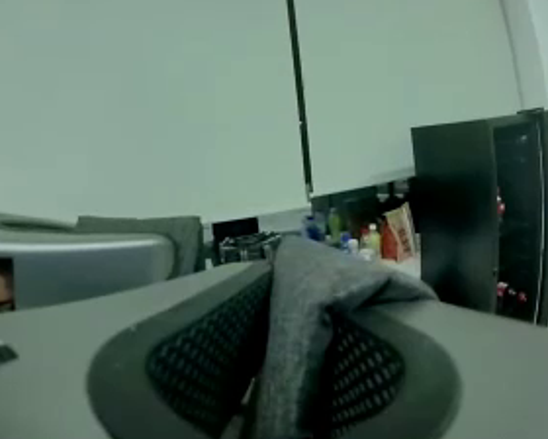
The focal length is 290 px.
At what distance from the camera does the spot at pixel [241, 175] appear?
=> about 46 in
Guess how far the spot at pixel [500, 173] is from the lens.
=> about 41 in
For this image, determine the depth of the spot at pixel [204, 128].
=> about 42 in
